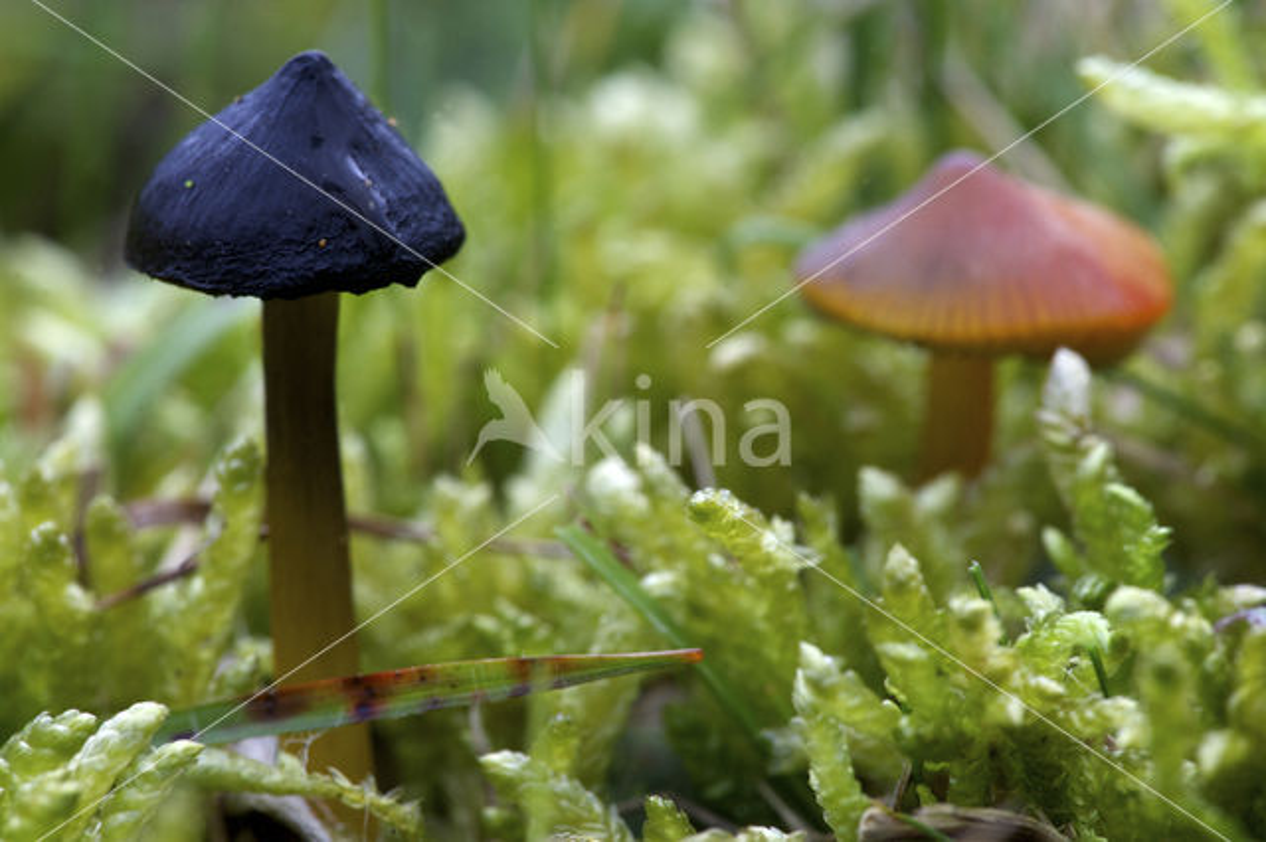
Prompt: Give your best guess for how wide the yellow-green stem near (307, 514) is.
Response: 0.7 cm

Prompt: Give your best guess for how wide the grass blade near (400, 692) is.
Response: 0.4 cm

Prompt: Figure out the length of the orange mushroom cap near (990, 267).
Response: 3.9 cm

Prompt: What's your best estimate of how long the grass blade near (400, 692) is?
Response: 4.6 cm

Prompt: Which of these is closer to the viewer: the yellow-green stem near (307, 514) or the orange mushroom cap near (990, 267)?
Response: The yellow-green stem

